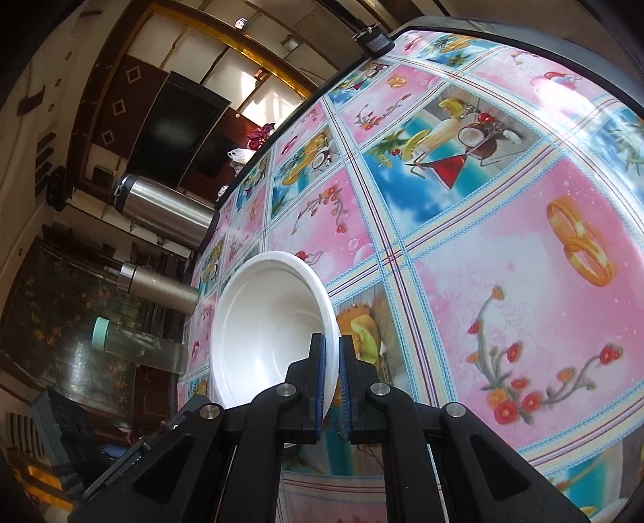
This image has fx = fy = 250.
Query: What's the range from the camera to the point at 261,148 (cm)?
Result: roughly 54.6 cm
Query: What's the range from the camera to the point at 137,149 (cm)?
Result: roughly 166.9 cm
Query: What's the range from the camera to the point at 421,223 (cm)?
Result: roughly 15.4 cm
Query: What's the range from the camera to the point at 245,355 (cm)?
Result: roughly 19.1 cm
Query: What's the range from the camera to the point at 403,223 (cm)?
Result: roughly 16.5 cm
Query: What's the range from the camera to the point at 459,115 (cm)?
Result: roughly 15.2 cm
